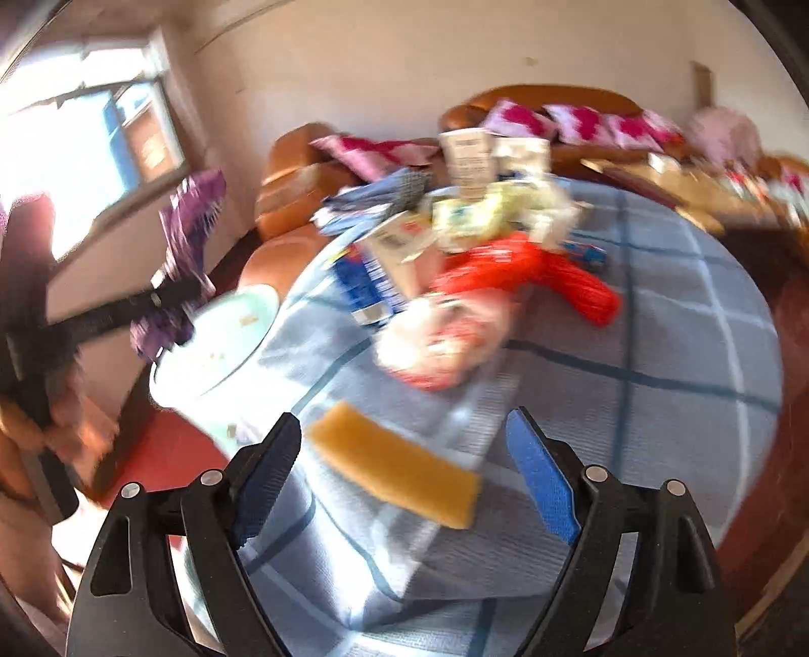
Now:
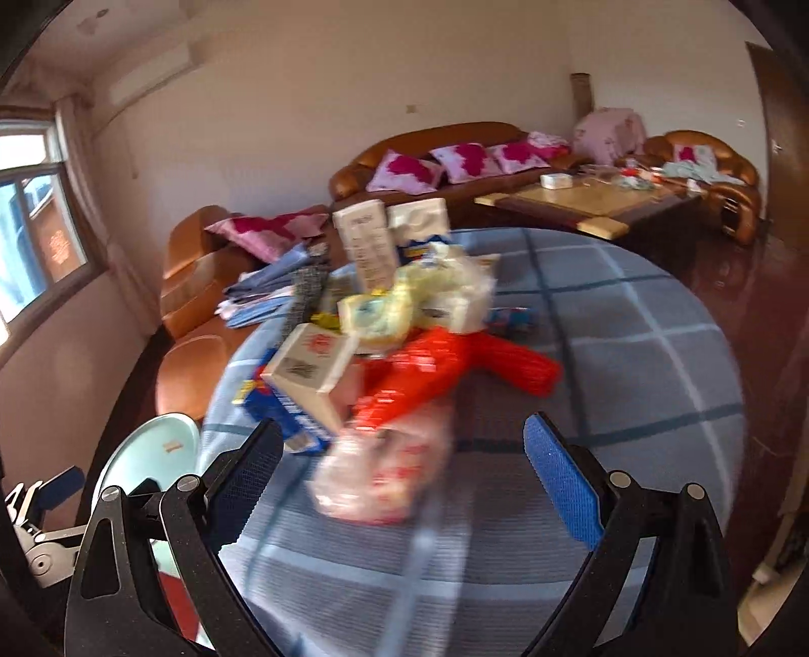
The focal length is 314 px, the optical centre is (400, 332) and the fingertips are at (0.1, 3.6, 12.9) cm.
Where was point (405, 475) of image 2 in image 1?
[463, 337]
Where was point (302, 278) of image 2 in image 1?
[406, 180]
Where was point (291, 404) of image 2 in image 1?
[377, 268]
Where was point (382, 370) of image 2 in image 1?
[462, 258]
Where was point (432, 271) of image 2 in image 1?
[523, 190]
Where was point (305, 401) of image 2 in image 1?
[389, 268]
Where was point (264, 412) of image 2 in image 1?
[350, 278]
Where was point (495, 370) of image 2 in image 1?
[562, 288]
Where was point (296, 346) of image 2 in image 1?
[391, 224]
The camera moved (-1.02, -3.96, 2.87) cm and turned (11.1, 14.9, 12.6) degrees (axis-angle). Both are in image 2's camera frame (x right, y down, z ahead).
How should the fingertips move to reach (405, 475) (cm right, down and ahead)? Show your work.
Same point in image 1: (463, 337)
Lens distortion: too large to triangulate
Depth by eye ≈ 16.1 cm
Right of the camera ≈ 0.3 cm
Down from the camera ≈ 7.9 cm
Offset = (right, down, depth) − fingertips = (0.3, 7.9, 16.1) − (0.1, 3.6, 12.9) = (0.2, 4.3, 3.2) cm
If I closed now, would that point be between the fingertips? no
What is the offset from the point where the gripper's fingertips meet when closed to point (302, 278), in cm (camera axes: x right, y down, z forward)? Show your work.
Same point in image 1: (406, 180)
Lens distortion: too large to triangulate
Depth by eye ≈ 31.6 cm
Right of the camera ≈ -10.3 cm
Down from the camera ≈ -5.7 cm
Offset = (right, down, depth) − fingertips = (-10.3, -5.7, 31.6) − (0.1, 3.6, 12.9) = (-10.4, -9.3, 18.7) cm
If I closed now, would that point be between the fingertips? no
